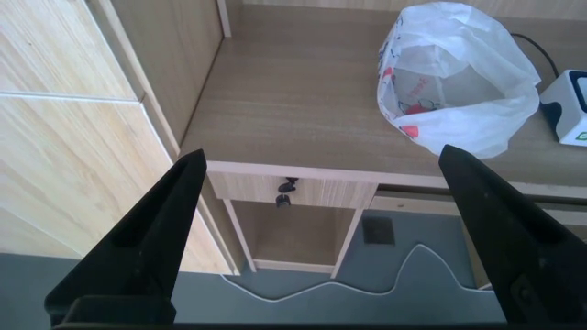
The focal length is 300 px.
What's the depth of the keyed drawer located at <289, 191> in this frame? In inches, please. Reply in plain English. From the lens, the keyed drawer located at <289, 191> is about 20in away.
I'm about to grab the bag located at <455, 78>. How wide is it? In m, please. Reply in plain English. Measured across, the bag located at <455, 78> comes to 0.25m.
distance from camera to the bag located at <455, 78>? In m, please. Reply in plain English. The bag located at <455, 78> is at a depth of 0.57m.
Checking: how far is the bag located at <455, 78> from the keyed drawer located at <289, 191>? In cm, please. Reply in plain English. A string stretched from the bag located at <455, 78> to the keyed drawer located at <289, 191> would measure 38cm.
